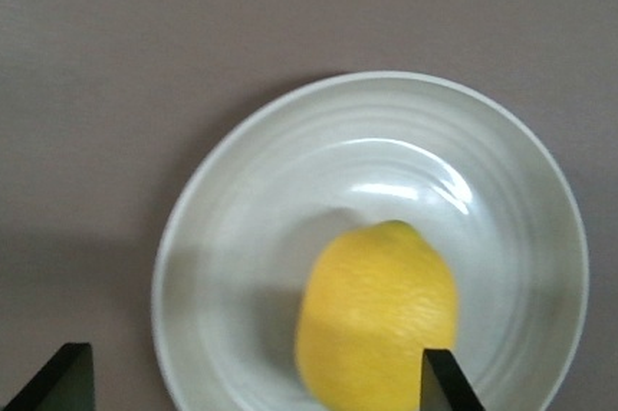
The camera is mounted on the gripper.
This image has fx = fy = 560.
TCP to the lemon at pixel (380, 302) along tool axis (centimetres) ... 4.7
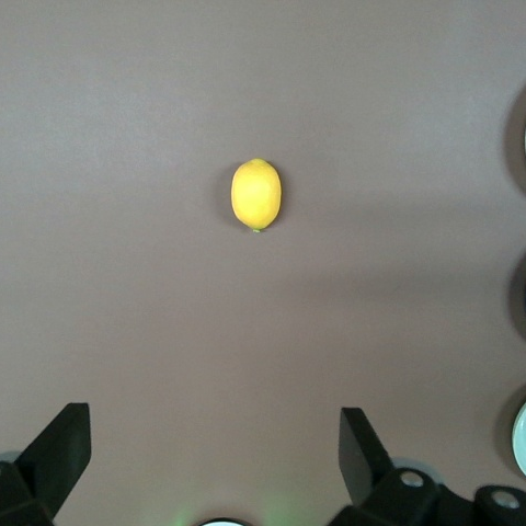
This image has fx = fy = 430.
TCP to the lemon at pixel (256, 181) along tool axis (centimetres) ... 35.8
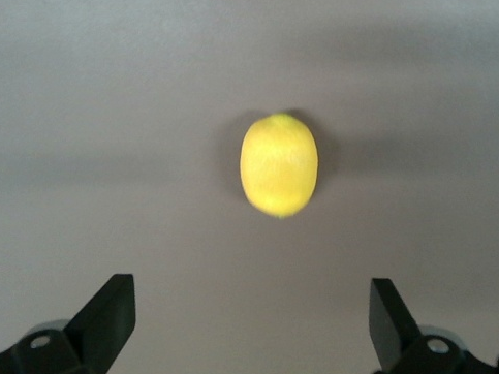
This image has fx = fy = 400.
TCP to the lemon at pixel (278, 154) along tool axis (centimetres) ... 13.4
